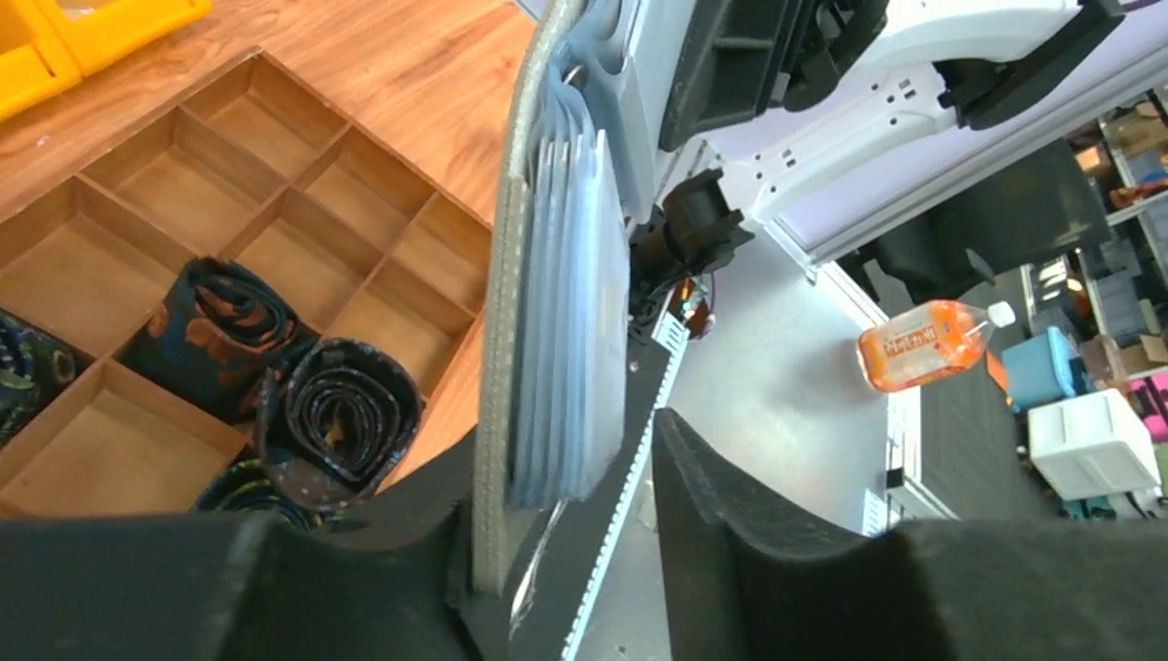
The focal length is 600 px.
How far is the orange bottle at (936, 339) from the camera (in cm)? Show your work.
Actual size ≈ 10.2 cm
Endpoints: (925, 303), (948, 374)
Size in the image = √((948 - 925)² + (374 - 303)²) = 75 px
Depth = focal length · actual size / size in the image = 600 · 10.2 / 75 = 81.6 cm
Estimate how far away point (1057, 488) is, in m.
3.293
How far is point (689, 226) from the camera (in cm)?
58.2
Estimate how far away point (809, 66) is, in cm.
30.2
